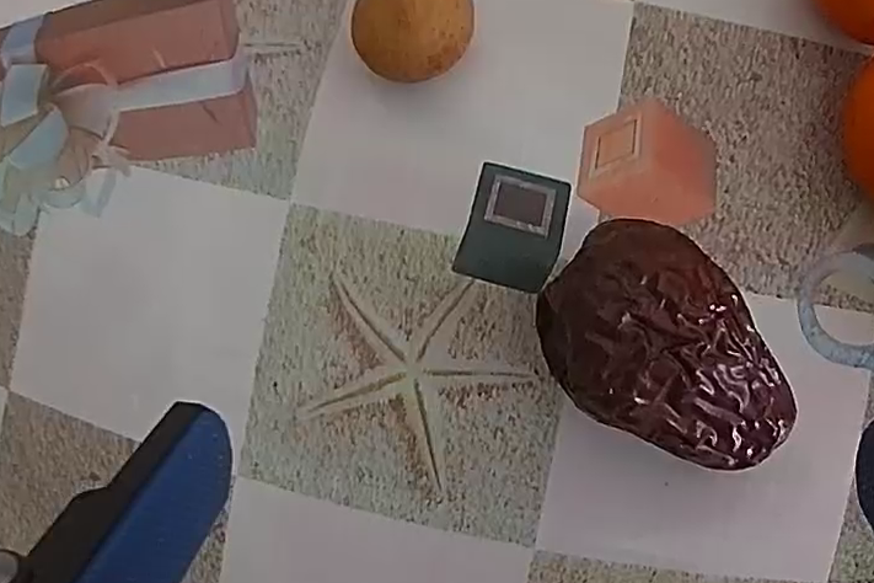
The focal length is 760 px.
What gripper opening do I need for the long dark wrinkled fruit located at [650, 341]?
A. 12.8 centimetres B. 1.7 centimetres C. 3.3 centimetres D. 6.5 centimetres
C
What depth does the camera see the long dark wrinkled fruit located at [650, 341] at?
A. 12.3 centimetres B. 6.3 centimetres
A
